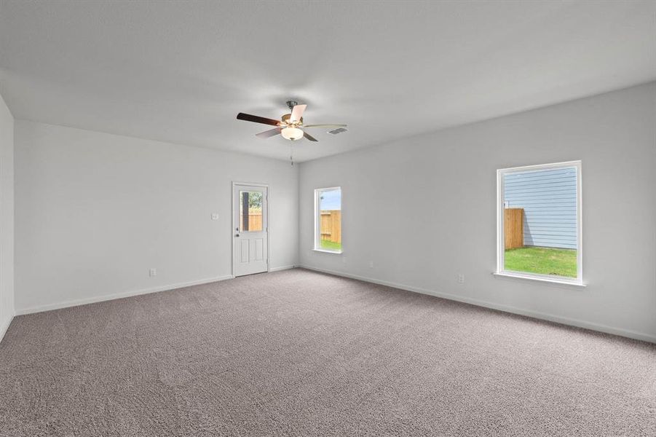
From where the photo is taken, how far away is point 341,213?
620 cm

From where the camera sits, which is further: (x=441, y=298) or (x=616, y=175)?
(x=441, y=298)

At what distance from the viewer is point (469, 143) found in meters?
4.26

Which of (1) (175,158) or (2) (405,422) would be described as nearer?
(2) (405,422)

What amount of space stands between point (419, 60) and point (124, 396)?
139 inches

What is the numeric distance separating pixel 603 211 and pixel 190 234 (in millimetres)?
6081

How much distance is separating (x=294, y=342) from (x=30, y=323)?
334cm

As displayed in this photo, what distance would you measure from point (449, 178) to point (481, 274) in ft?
4.92

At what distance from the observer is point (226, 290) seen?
199 inches

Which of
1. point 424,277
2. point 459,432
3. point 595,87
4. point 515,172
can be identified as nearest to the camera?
point 459,432

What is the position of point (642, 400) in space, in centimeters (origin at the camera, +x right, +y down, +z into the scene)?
(223, 129, 205)

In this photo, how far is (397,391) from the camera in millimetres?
2160

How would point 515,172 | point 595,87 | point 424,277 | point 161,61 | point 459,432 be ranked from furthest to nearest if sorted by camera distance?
point 424,277
point 515,172
point 595,87
point 161,61
point 459,432

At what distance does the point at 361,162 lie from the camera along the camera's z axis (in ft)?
18.9

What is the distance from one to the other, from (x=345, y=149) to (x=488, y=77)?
324 cm

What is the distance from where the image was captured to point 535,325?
3441mm

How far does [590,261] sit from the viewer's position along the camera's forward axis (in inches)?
130

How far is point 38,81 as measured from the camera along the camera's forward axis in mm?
2818

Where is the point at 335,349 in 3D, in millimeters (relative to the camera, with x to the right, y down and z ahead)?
(71, 1286, 2830)

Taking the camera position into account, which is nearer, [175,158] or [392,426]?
[392,426]

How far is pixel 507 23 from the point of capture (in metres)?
2.04

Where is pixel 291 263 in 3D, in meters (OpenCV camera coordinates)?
(-0.89, 1.10, 7.10)

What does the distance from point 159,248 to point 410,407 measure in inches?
187
